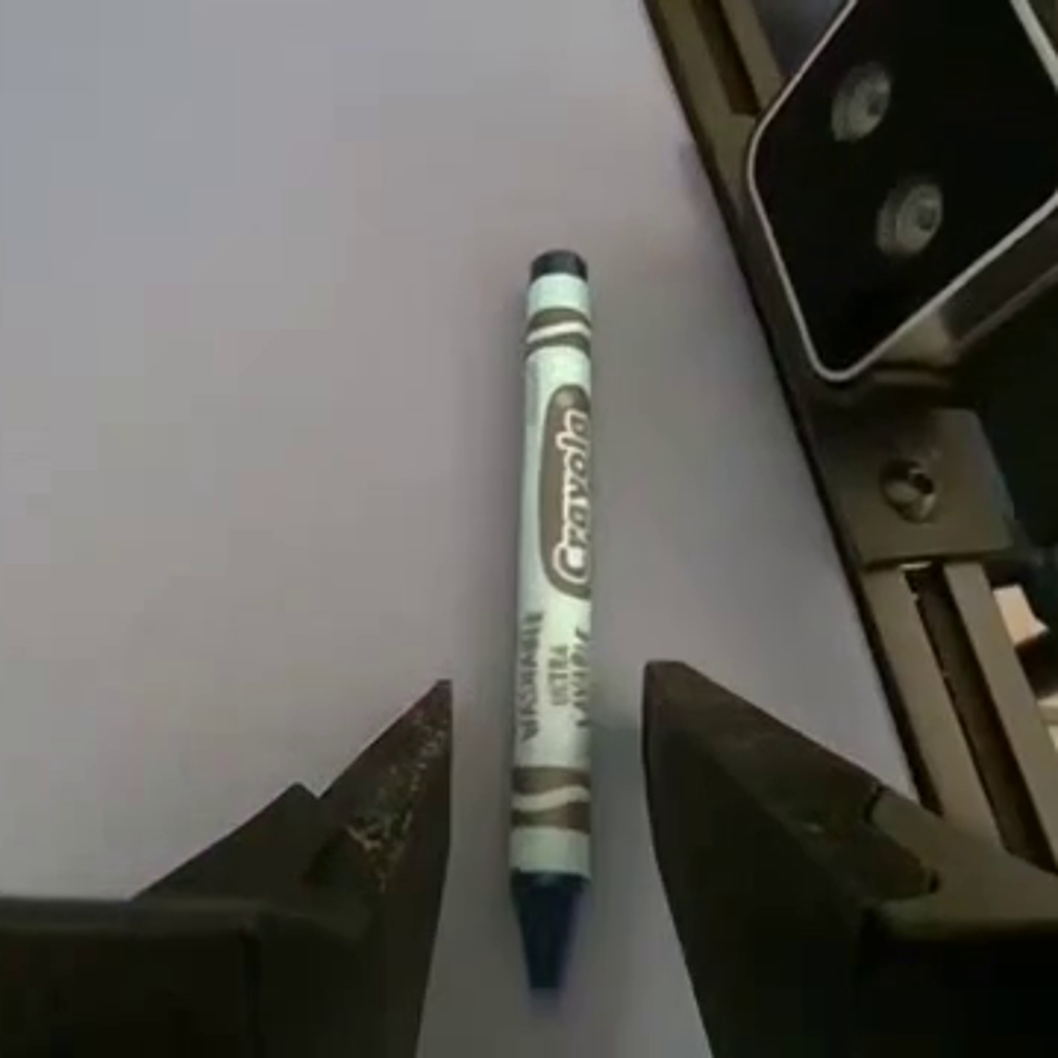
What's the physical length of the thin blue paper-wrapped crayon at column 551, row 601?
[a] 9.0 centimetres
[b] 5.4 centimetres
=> a
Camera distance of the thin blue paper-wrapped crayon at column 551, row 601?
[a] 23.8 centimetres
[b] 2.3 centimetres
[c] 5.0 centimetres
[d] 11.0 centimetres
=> d
